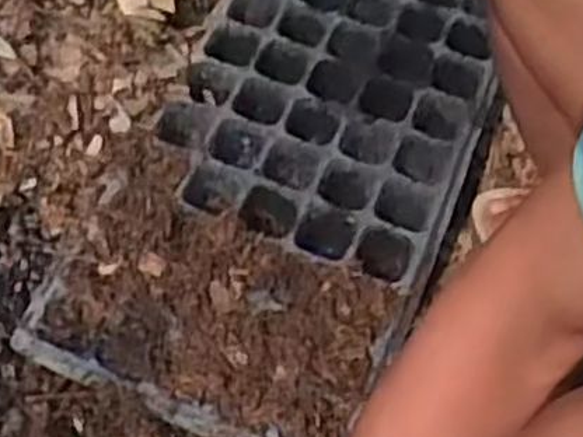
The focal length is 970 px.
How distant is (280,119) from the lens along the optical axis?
2.819ft

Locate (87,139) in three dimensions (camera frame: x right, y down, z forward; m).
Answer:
(-0.174, -0.068, 0.826)

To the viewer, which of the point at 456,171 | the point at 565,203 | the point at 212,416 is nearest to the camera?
the point at 565,203

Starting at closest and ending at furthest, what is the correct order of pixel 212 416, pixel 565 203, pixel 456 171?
pixel 565 203
pixel 212 416
pixel 456 171

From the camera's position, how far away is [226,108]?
870mm

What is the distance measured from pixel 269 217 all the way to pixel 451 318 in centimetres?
41.2

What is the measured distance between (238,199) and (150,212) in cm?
8.1

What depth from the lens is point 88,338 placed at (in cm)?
75.2

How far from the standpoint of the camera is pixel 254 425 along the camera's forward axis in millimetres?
729

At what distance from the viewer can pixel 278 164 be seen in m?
0.868

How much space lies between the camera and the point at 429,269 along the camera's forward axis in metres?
0.789

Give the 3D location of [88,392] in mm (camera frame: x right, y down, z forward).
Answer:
(-158, 136, 759)

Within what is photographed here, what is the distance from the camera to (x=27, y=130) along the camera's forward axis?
31.72 inches

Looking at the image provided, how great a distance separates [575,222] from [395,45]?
52.9 centimetres

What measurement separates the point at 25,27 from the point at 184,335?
29.4 cm

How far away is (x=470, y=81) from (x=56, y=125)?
1.233 feet

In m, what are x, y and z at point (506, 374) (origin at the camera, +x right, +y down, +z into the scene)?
(0.097, 0.070, 0.440)

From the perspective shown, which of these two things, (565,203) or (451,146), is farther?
(451,146)

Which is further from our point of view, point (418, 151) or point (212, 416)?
point (418, 151)

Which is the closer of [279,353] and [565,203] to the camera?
[565,203]

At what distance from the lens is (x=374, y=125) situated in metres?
0.870

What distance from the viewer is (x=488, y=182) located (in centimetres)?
93.5

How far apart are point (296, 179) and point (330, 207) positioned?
58 millimetres
